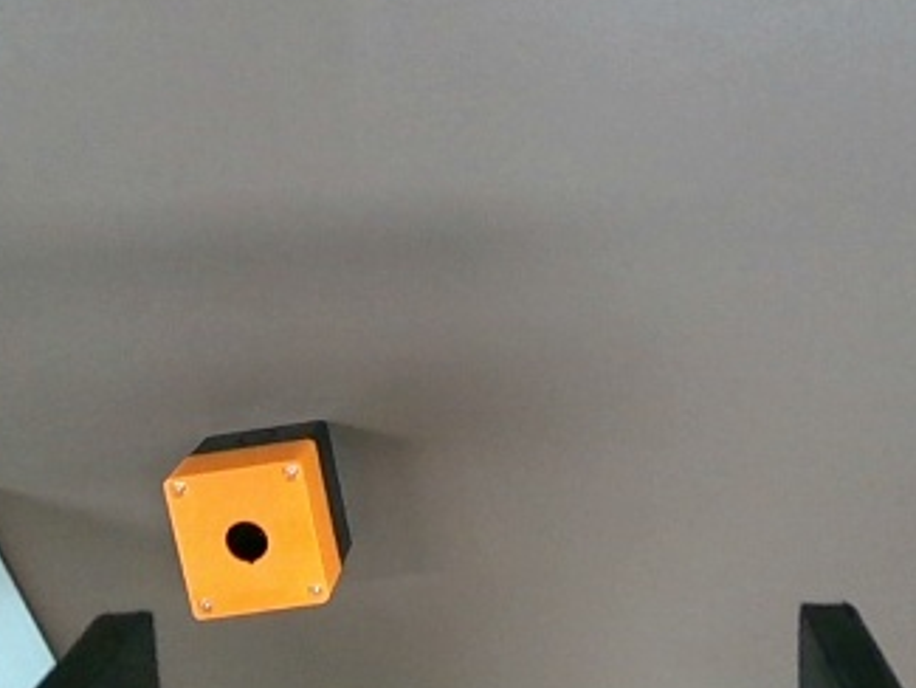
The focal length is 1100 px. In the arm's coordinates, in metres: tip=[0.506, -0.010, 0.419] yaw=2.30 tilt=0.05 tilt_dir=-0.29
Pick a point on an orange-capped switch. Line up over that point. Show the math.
Orange-capped switch: at (257, 520)
Going straight down, the gripper lands at: (556, 228)
Error right in the image ≈ -0.149 m
Error up in the image ≈ -0.139 m
Image right, in the arm's axes = (cos(yaw), sin(yaw)) = (cos(2.30), sin(2.30)) = (-0.666, 0.746)
Image up, in the arm's axes = (-sin(yaw), cos(yaw)) = (-0.746, -0.666)
Move = error right × image right + error up × image up = -0.149 × (-0.666, 0.746) + (-0.139) × (-0.746, -0.666) = (0.203, -0.019) m
Goal = tip + move = (0.506, -0.010) + (0.203, -0.019) = (0.709, -0.029) m
Distance to move = √(0.203² + (-0.019)²) = 0.204 m
Lined up already (within 0.02 m)? 0.204 ≥ 0.02, so no
